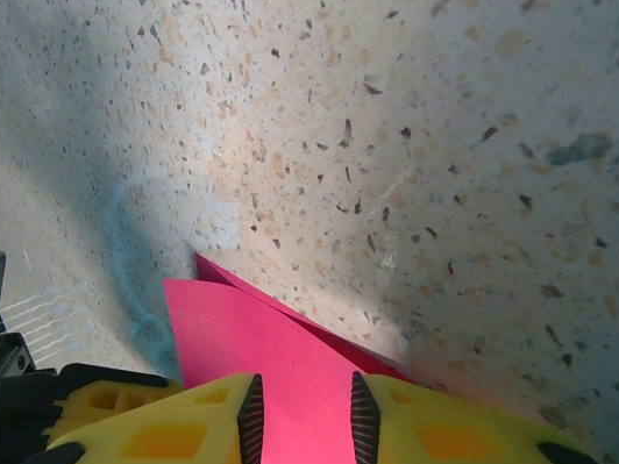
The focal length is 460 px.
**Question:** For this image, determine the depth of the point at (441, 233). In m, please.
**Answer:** 0.078 m

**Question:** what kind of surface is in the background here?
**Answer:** A pale, speckled terrazzo-like surface.

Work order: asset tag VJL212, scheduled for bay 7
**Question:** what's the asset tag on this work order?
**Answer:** VJL212

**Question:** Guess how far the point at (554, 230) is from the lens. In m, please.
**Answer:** 0.065 m

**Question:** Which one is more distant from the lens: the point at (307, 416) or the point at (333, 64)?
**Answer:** the point at (307, 416)

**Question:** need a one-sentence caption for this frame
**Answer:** A gripper with yellow and black fingers is positioned over a bright pink, flat item on a speckled surface.

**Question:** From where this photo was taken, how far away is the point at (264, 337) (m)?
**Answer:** 0.131 m

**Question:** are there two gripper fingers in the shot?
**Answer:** Yes, two at the bottom.

